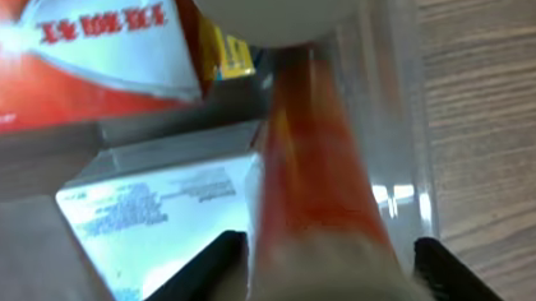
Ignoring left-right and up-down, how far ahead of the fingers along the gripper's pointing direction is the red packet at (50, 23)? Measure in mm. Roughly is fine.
43mm
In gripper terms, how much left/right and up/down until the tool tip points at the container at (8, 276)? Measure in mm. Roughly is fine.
left by 167mm; down by 102mm
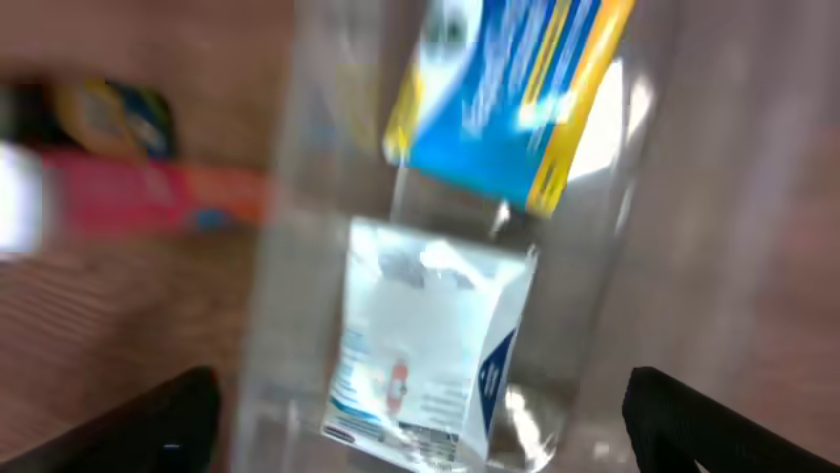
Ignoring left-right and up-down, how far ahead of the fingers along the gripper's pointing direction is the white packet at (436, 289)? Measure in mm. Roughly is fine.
77mm
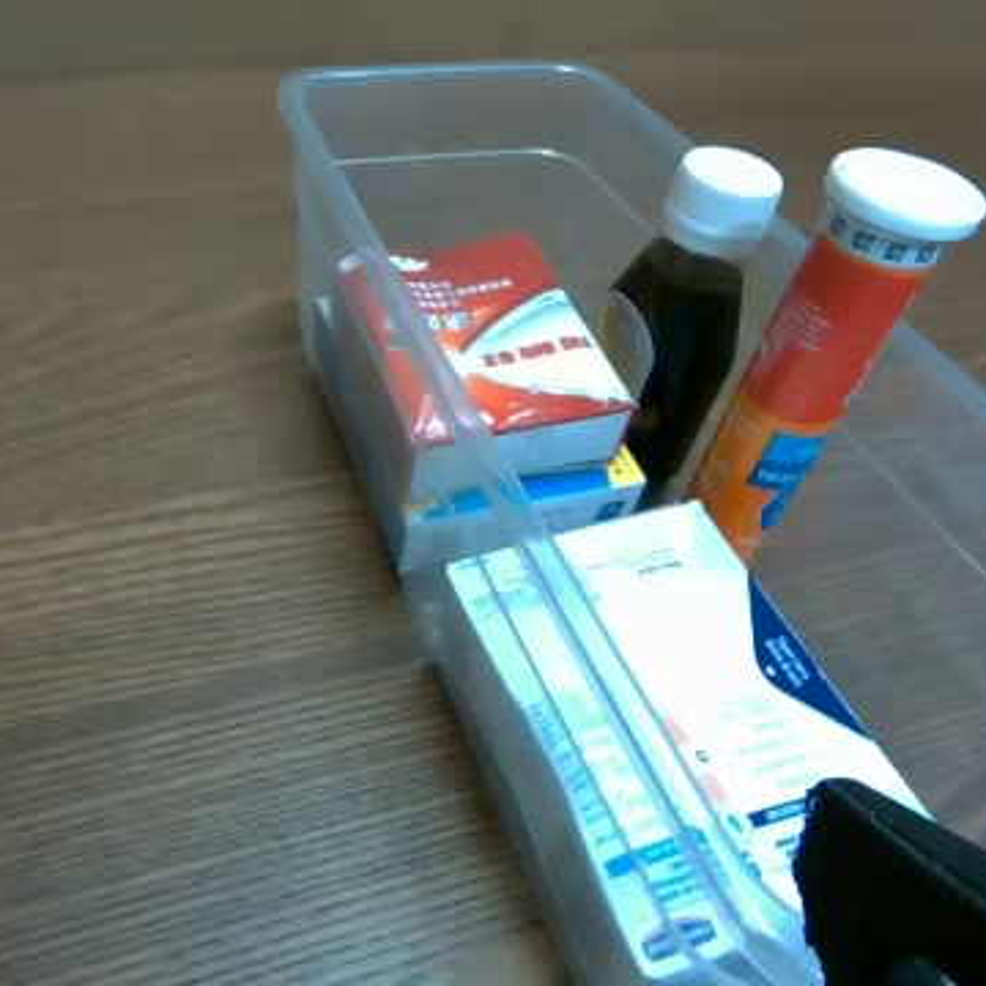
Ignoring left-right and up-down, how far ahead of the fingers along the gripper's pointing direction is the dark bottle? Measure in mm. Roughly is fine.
195mm
